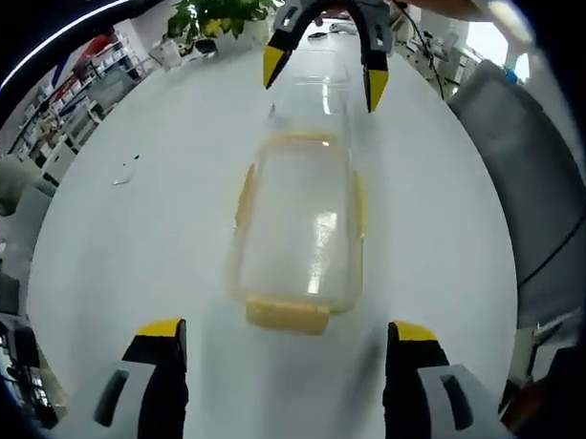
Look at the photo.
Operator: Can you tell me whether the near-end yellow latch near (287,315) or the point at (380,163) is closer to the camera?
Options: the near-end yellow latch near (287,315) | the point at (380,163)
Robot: the near-end yellow latch near (287,315)
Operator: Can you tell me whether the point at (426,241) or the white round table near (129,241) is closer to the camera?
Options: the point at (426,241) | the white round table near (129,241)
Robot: the point at (426,241)
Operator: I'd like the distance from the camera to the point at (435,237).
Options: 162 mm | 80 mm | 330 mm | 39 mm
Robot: 162 mm
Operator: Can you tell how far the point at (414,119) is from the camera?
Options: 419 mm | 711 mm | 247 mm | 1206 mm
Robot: 247 mm
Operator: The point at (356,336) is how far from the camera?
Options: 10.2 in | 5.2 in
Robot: 5.2 in
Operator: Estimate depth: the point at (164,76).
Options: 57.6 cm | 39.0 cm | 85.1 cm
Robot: 57.6 cm
